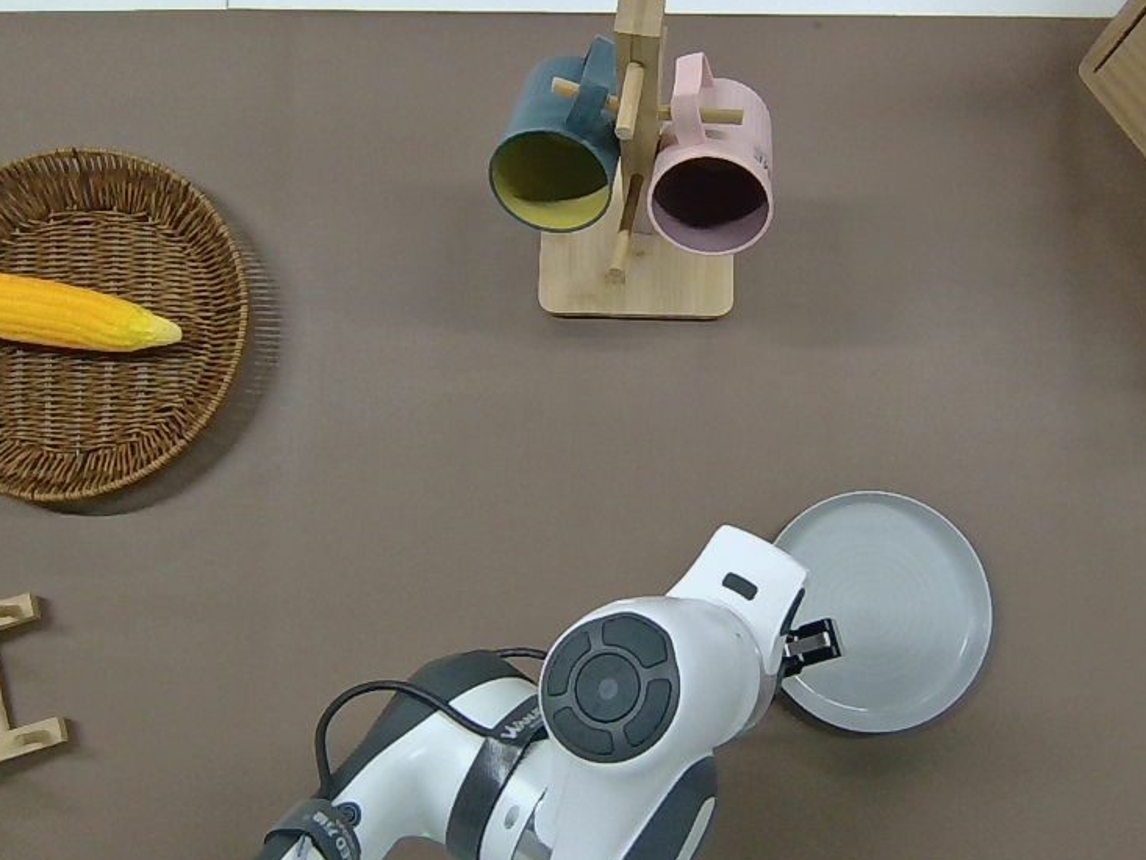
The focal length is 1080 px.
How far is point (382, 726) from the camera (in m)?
0.566
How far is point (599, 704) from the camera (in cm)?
50.8
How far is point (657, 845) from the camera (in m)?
0.534
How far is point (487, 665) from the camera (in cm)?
60.2
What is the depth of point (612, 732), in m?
0.503
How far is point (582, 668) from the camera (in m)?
0.515
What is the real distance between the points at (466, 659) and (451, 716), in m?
0.039
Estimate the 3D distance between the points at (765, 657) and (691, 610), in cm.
8.5
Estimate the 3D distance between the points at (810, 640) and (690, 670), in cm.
23.3
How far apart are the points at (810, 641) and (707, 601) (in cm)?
12.9
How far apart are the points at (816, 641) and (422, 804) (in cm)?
28.7
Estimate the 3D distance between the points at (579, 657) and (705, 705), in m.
0.068
